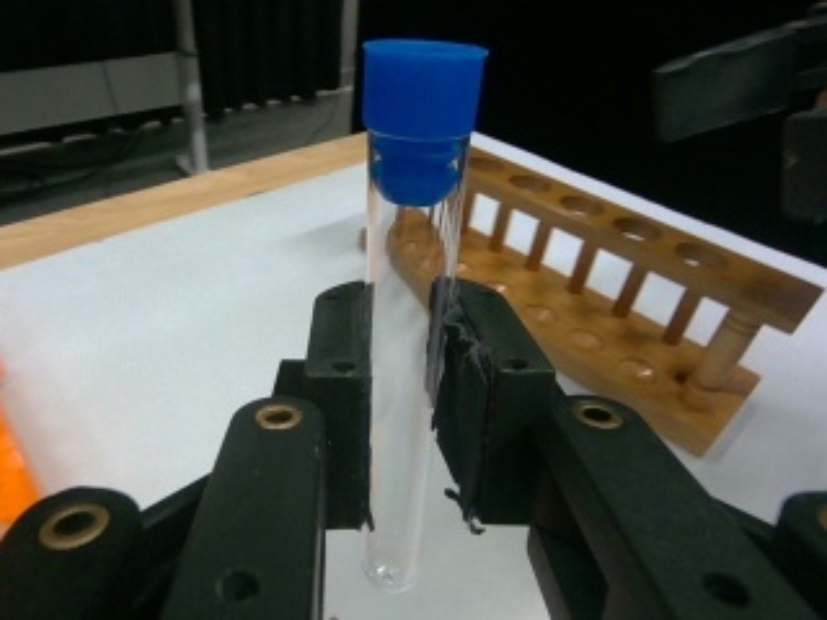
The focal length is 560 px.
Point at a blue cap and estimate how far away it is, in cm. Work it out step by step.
Location: (422, 73)
Endpoints: (364, 120), (475, 126)
Apparent size = √((475 - 364)² + (126 - 120)²) = 111 px
Real size ≈ 1.3 cm
Distance = focal length · real size / apparent size = 560 · 1.3 / 111 = 6.6 cm
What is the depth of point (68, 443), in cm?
25.0
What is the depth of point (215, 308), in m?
0.33
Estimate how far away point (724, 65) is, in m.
0.19
